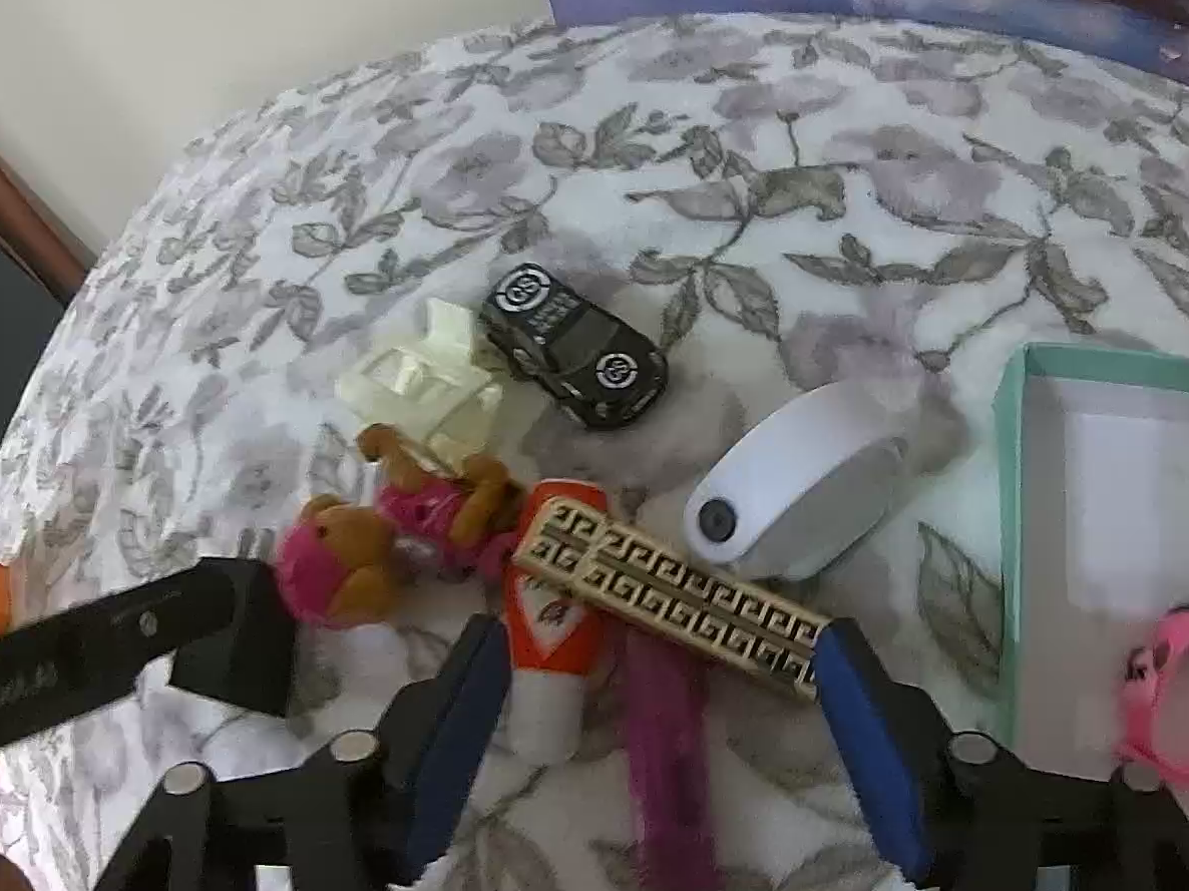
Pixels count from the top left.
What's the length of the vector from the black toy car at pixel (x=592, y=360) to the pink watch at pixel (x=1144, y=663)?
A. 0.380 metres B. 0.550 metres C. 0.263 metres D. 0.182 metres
D.

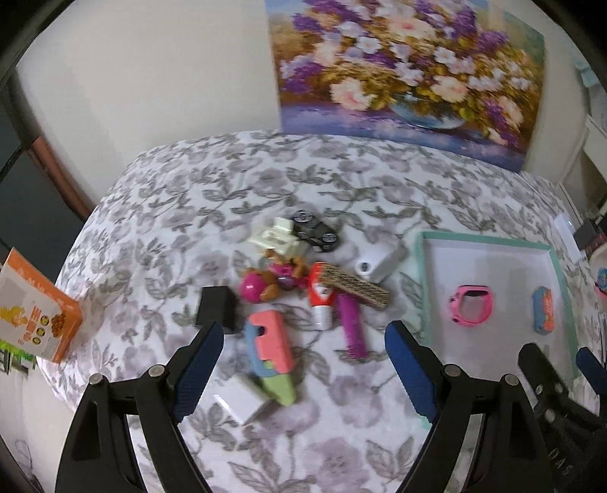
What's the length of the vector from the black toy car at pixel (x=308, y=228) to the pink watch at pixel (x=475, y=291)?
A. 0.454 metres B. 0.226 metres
B.

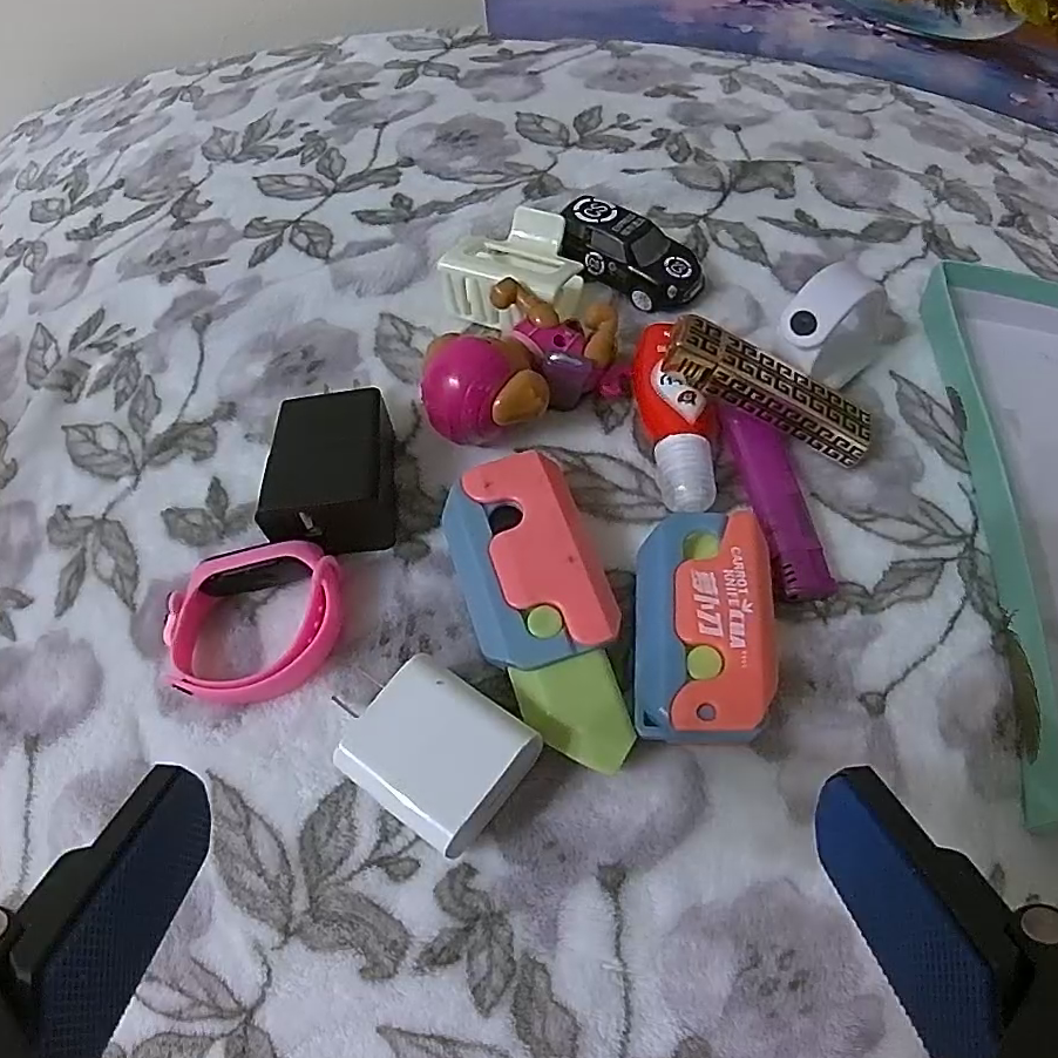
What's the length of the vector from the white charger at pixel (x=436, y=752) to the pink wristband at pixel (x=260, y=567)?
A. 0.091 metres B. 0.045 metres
A.

